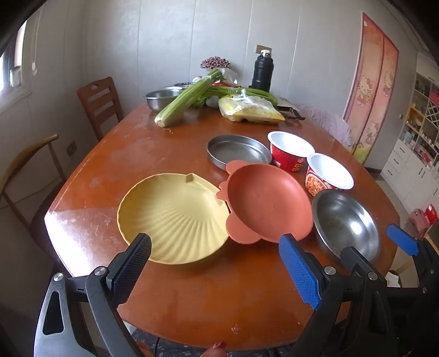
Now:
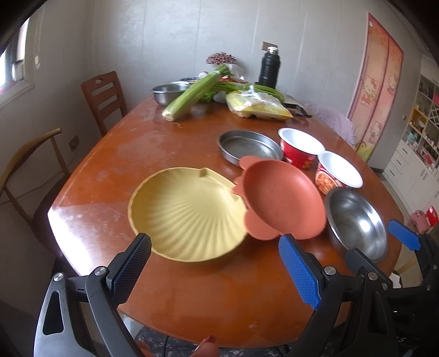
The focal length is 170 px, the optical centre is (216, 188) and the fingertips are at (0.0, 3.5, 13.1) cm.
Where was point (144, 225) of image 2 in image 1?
[130, 229]
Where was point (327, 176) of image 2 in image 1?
[316, 178]
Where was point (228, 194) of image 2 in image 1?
[213, 198]
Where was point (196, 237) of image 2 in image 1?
[180, 241]
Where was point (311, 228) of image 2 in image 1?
[298, 231]
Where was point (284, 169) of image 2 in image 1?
[271, 172]
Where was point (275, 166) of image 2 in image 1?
[262, 170]
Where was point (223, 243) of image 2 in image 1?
[205, 247]
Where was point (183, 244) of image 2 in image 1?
[168, 248]
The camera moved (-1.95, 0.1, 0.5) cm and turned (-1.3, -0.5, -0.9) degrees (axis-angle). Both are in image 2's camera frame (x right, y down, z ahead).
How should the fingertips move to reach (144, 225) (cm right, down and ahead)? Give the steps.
Match in image 1: (130, 229)
Lens distortion: too large to triangulate
Depth ≈ 18.8 cm
Right of the camera ≈ -8.7 cm
Down from the camera ≈ 4.5 cm
From the fingertips = (right, down, depth) - fingertips = (-8.7, 4.5, 18.8) - (0.0, 3.5, 13.1) = (-8.7, 1.0, 5.7) cm
Between the fingers? no
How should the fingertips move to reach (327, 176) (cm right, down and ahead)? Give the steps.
Match in image 1: (316, 178)
Lens distortion: too large to triangulate
Depth ≈ 25.4 cm
Right of the camera ≈ 19.7 cm
Down from the camera ≈ -2.1 cm
From the fingertips = (right, down, depth) - fingertips = (19.7, -2.1, 25.4) - (0.0, 3.5, 13.1) = (19.7, -5.6, 12.3) cm
Between the fingers? no
